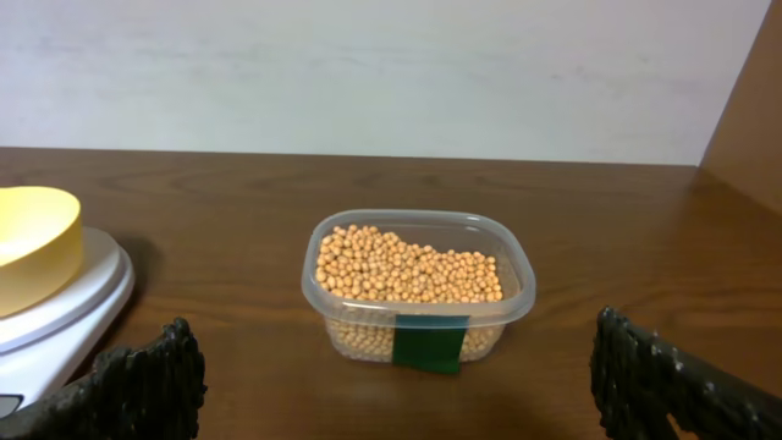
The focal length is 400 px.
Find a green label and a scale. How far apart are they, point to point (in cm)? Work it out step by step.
Green label: at (428, 347), depth ≈ 27.1 cm
Scale: at (50, 335), depth ≈ 26.8 cm
Difference across the image ≈ 25.8 cm
Depth difference = 27.1 − 26.8 = 0.3 cm
Total distance = √(difference across the image² + depth difference²) = √(25.8² + 0.3²) = 25.8 cm
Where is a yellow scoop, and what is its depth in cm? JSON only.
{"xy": [42, 251], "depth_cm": 25.7}
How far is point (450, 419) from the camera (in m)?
0.256
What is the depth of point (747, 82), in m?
0.586
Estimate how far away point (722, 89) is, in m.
0.608
